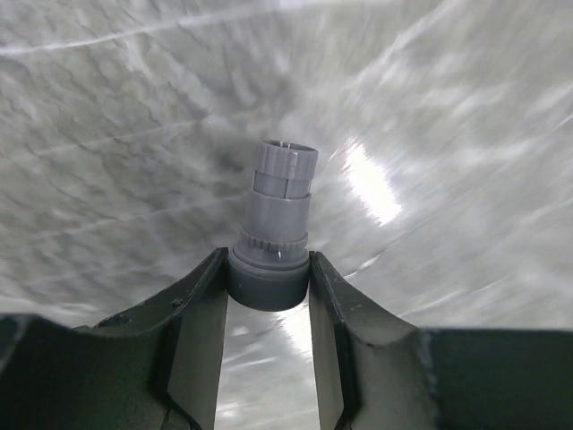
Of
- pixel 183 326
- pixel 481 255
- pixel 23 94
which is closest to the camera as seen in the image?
pixel 183 326

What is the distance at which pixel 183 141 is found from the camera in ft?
0.498

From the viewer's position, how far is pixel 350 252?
0.170 m

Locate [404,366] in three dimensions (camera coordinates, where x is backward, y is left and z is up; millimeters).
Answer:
(-40, -14, -17)

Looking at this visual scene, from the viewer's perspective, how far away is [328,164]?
16.2cm

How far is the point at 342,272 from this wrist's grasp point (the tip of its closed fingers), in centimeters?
4.1

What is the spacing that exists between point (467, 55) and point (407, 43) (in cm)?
3.1

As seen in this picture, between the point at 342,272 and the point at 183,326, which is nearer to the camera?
the point at 183,326

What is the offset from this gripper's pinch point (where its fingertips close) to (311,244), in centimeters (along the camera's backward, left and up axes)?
(-1.8, -1.8, 0.5)

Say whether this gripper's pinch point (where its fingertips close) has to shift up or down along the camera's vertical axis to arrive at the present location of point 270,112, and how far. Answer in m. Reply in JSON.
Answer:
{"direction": "up", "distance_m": 0.064}

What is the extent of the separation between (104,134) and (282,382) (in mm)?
143

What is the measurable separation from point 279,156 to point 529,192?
5.59 inches

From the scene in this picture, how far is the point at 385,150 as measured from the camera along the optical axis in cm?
16.5

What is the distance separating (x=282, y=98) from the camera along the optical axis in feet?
0.507

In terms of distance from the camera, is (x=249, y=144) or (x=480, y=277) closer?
(x=249, y=144)

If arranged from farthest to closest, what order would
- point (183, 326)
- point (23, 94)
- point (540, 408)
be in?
point (23, 94), point (183, 326), point (540, 408)

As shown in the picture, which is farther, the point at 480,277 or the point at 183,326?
the point at 480,277

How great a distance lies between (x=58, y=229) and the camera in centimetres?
15.1

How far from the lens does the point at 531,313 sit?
19.0 cm

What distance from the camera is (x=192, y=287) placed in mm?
100

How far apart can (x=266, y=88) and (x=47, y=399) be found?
0.139 metres

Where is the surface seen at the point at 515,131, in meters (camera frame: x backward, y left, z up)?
(-0.172, -0.114, 0.043)

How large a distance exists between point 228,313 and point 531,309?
0.163 metres

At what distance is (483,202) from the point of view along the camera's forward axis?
0.176 metres

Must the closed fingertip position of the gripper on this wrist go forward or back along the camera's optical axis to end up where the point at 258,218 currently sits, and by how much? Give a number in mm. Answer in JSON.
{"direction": "back", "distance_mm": 27}

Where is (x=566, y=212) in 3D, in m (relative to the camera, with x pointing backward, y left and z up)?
(-0.183, -0.149, 0.002)

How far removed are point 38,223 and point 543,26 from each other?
0.249m
